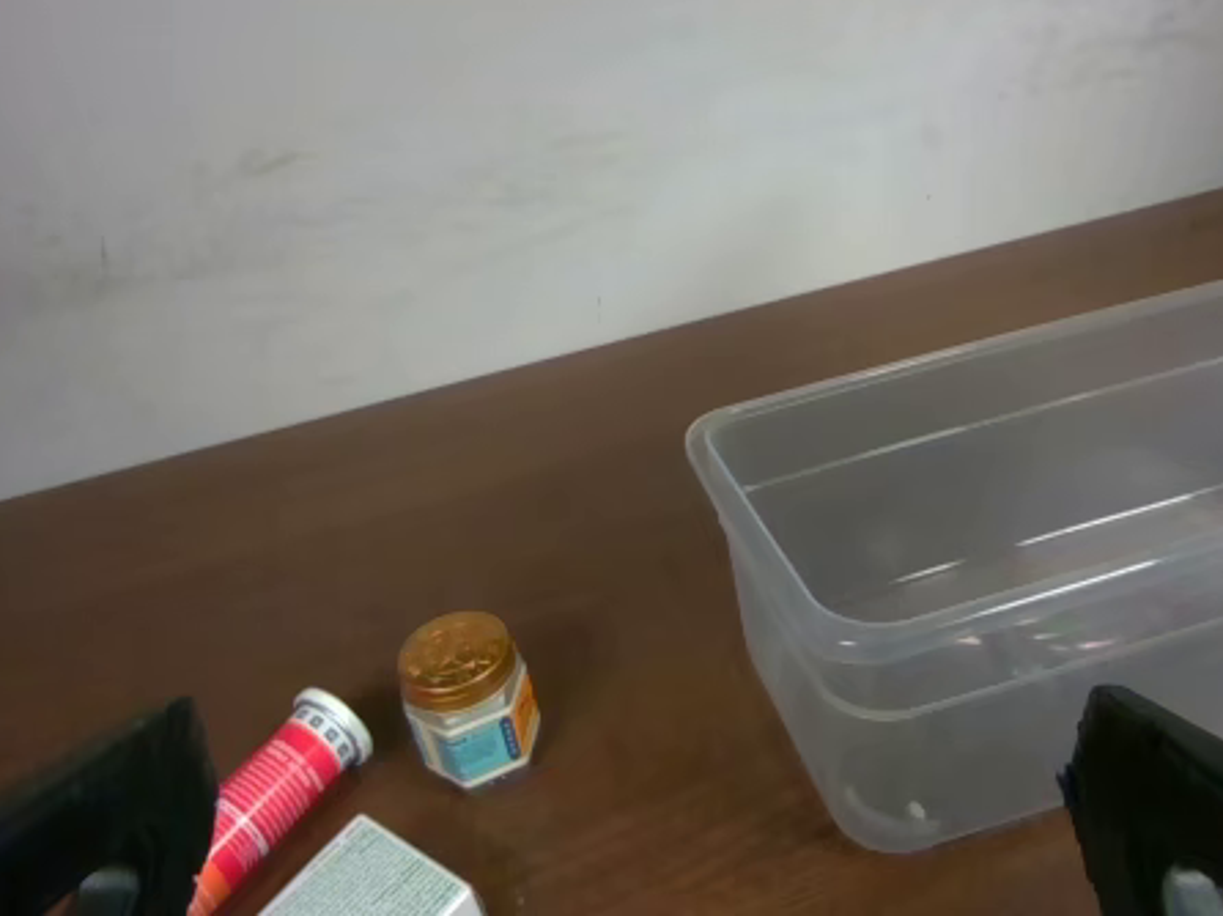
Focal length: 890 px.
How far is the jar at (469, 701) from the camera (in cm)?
30.9
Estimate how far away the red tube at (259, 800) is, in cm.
30.1
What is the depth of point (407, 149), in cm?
56.0
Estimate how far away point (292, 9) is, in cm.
51.1
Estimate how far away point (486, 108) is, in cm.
56.3
